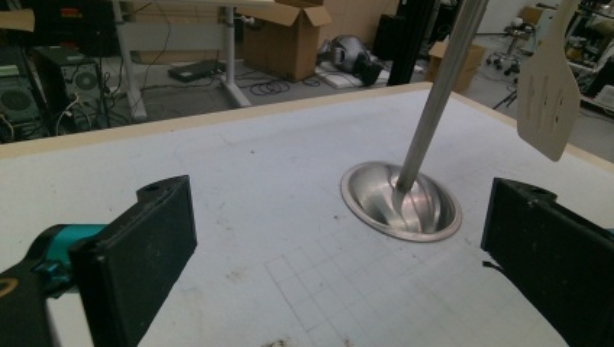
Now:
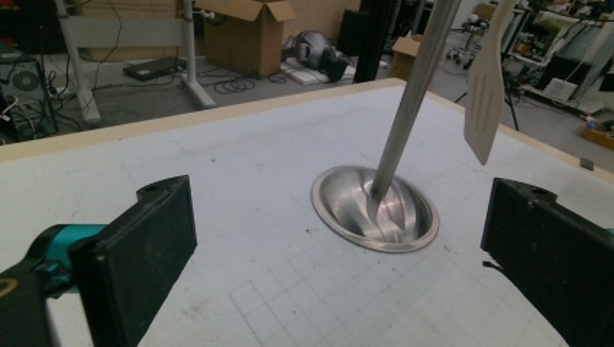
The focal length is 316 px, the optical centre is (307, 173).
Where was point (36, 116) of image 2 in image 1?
[93, 112]
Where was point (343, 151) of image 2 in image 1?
[373, 148]
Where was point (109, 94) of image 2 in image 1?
[154, 94]
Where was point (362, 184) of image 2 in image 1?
[389, 179]
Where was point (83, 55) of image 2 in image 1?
[134, 58]
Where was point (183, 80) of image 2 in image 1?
[222, 82]
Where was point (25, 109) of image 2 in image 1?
[84, 106]
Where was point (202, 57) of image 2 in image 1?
[240, 60]
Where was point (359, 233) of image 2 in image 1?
[384, 222]
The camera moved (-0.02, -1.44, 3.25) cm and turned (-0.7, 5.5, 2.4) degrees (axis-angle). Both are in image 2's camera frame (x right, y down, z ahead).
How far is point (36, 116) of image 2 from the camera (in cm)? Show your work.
Same point in image 1: (93, 112)
Lens distortion: small
Without the rotation = (93, 112) rotated by (0.7, -5.5, -2.4) degrees = (42, 114)
Disparity in x = 42 − 36 = 6 px, too small to triangulate
Depth ≈ 133.8 cm
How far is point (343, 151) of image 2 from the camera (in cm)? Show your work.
Same point in image 1: (373, 148)
Lens distortion: small
Without the rotation = (373, 148) rotated by (0.7, -5.5, -2.4) degrees = (341, 142)
Disparity in y = 142 − 151 = -9 px, too small to triangulate
Depth ≈ 45.8 cm
